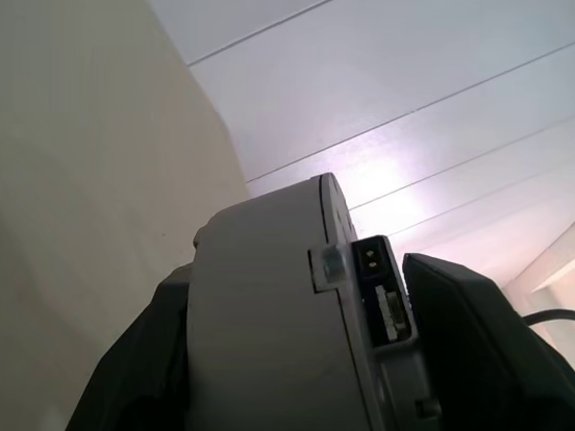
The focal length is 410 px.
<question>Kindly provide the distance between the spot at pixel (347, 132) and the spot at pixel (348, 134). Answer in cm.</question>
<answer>0.5cm</answer>
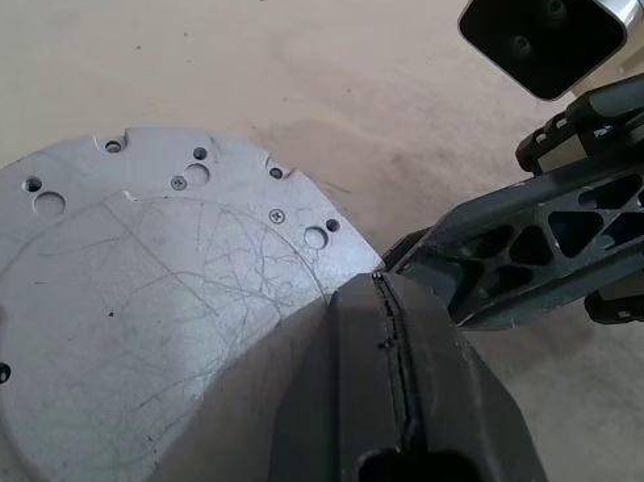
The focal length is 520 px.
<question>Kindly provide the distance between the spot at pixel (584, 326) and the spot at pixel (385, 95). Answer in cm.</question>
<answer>13.3cm</answer>
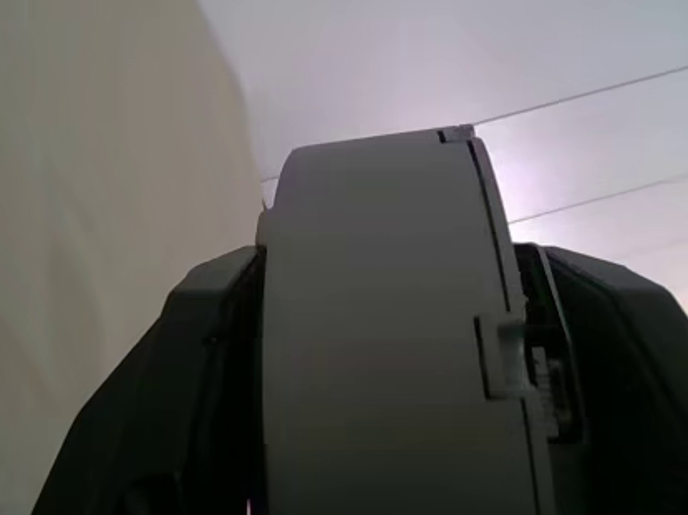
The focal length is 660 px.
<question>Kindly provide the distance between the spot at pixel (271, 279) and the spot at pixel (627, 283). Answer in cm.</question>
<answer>4.3cm</answer>
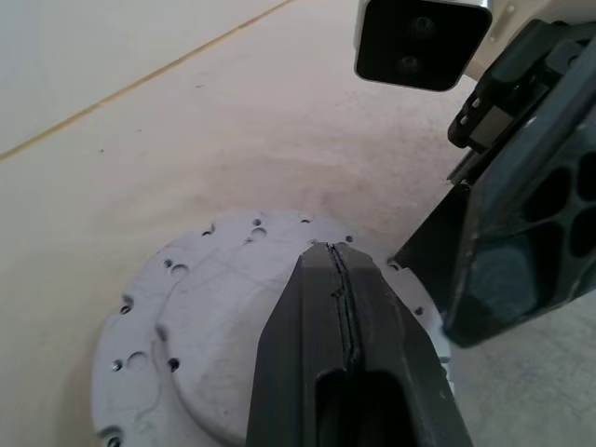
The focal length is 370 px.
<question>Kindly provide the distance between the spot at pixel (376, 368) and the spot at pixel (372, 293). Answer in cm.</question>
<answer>1.6cm</answer>
